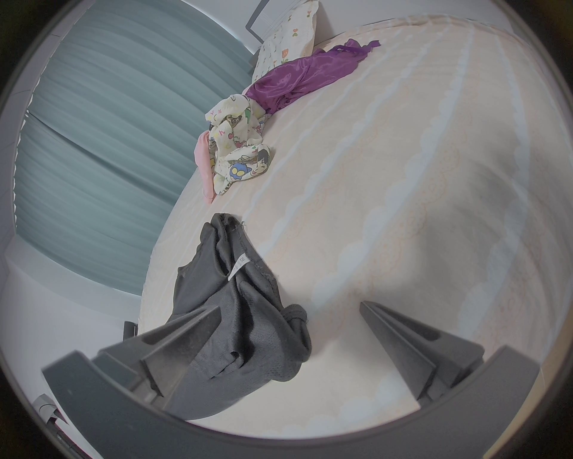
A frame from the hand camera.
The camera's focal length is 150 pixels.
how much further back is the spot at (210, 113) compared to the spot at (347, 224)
~0.128 m
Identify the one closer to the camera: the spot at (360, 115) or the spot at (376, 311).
the spot at (376, 311)
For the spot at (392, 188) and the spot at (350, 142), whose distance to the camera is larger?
the spot at (350, 142)
